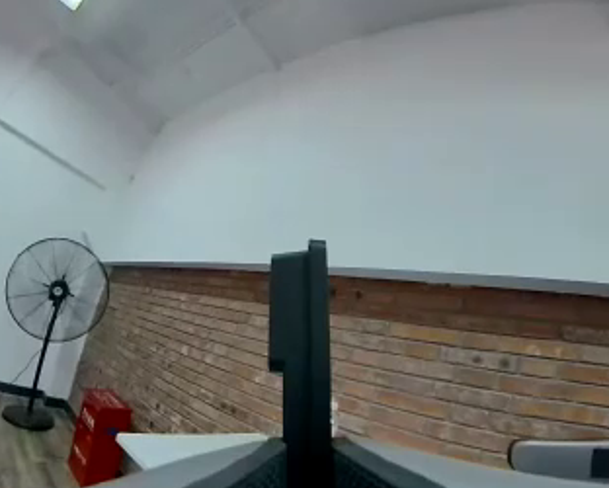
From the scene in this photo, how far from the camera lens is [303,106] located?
1.75 metres

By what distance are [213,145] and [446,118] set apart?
5.318 ft

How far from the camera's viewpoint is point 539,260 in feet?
2.33

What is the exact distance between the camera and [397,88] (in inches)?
54.75

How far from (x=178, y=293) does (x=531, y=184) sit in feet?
6.13

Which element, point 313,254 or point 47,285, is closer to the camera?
point 313,254

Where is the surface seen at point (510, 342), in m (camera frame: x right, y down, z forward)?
(0.638, 0.282, 0.764)

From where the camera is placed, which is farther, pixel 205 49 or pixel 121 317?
pixel 205 49

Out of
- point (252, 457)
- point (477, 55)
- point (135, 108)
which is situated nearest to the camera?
point (252, 457)

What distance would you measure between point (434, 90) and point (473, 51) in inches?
13.94

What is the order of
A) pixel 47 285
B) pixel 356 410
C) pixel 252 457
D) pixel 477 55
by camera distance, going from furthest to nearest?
pixel 47 285
pixel 477 55
pixel 356 410
pixel 252 457

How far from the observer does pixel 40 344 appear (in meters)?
1.97

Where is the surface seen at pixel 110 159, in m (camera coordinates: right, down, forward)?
(-1.990, -0.941, 2.748)

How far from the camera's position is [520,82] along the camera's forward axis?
3.381 feet

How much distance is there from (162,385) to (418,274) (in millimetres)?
1470

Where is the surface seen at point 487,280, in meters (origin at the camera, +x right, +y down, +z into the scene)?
(0.547, 0.093, 0.799)

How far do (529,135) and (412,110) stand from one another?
1.687 feet

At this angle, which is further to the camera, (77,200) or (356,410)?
(77,200)

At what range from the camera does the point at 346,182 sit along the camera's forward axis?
124.5cm

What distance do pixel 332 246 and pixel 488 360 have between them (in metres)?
0.67

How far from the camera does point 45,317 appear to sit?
1813 mm

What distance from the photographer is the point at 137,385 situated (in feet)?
5.16

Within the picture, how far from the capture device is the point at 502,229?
81.0 cm
